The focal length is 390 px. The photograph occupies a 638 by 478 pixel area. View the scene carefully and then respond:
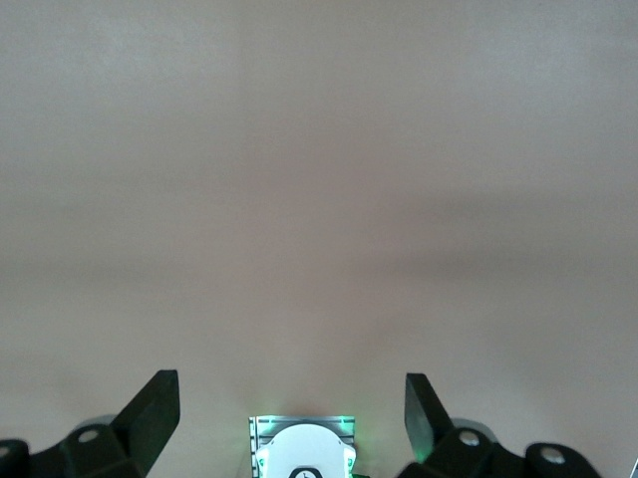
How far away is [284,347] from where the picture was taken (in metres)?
0.662

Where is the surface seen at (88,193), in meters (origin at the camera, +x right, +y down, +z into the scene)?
(-0.345, -0.069, 0.567)

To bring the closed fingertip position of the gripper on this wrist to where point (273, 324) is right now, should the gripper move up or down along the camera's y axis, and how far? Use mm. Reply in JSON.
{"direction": "down", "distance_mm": 80}

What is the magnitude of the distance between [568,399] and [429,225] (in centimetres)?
45.1

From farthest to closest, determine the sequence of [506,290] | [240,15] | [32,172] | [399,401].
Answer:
[399,401] > [506,290] > [32,172] > [240,15]

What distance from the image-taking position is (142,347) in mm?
656

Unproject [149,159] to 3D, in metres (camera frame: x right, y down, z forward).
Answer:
(-0.248, -0.116, 0.551)

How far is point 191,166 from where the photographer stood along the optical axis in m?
0.556

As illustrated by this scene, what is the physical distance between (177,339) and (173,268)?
0.131 meters

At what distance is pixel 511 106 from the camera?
535 millimetres

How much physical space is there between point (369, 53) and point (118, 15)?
1.071 feet

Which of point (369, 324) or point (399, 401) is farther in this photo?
point (399, 401)

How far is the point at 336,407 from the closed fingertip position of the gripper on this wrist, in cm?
60.0

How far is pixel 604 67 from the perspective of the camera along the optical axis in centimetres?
51.9

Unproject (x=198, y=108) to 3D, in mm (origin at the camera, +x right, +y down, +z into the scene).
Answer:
(-169, -183, 529)

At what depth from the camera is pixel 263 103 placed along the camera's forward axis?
52.9 centimetres

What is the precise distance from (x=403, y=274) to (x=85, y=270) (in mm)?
506

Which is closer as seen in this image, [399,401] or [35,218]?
[35,218]

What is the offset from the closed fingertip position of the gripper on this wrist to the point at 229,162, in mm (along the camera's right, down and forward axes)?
(-121, -172, 392)

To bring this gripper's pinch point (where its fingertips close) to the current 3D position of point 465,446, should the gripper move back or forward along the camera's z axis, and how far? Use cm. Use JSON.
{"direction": "back", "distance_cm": 6.3}

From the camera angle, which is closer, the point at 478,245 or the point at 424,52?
the point at 424,52

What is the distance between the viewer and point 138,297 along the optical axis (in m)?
0.623

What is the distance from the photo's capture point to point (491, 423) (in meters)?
0.726

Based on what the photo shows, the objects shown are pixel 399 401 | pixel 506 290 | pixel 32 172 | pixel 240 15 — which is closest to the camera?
pixel 240 15

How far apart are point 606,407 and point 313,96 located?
0.775 metres

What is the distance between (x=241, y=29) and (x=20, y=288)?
1.743ft

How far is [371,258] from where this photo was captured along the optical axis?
60.8cm
